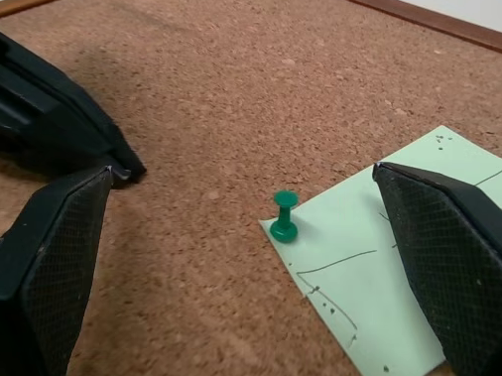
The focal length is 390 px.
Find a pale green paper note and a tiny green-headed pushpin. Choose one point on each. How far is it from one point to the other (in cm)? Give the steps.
Pale green paper note: pixel (376, 320), depth: about 9.2 cm
Tiny green-headed pushpin: pixel (284, 230), depth: about 10.8 cm
Difference across the image: about 2.6 cm
Depth difference = 10.8 - 9.2 = 1.6 cm
Total distance = sqrt(difference across the image^2 + depth difference^2) = sqrt(2.6^2 + 1.6^2) = 3.1 cm
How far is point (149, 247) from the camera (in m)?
0.109
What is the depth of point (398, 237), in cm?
9.4
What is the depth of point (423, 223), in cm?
8.2
